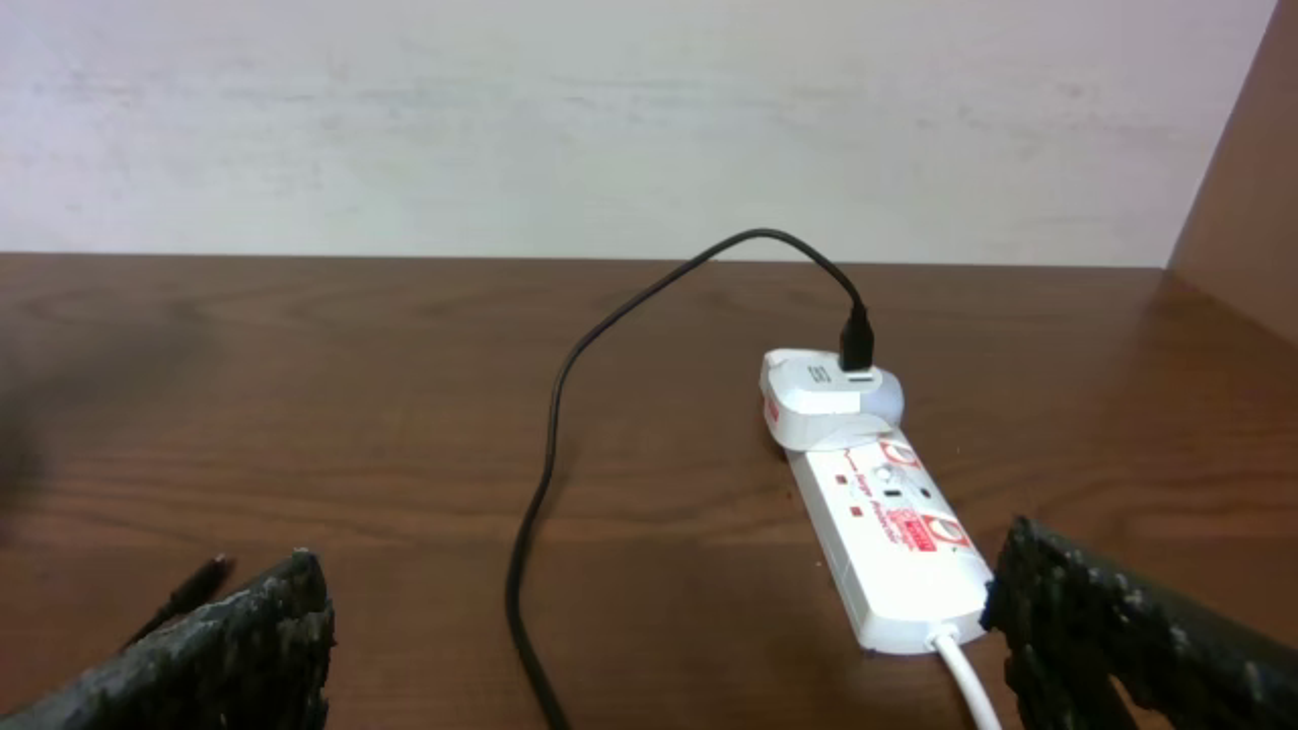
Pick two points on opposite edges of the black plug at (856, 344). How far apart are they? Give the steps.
Actual span ≈ 3.4 cm
Opposite edges: (856, 305), (856, 370)
Span in the image = 370 − 305 = 65 px
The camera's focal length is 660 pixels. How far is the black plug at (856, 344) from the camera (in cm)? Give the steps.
Depth = focal length × actual span ÷ span in the image = 660 × 3.4 ÷ 65 = 34.5 cm
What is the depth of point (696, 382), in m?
0.444
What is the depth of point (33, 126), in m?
0.540
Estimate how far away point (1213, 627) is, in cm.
6.0
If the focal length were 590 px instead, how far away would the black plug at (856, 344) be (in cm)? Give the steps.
Depth = focal length × actual span ÷ span in the image = 590 × 3.4 ÷ 65 = 30.9 cm
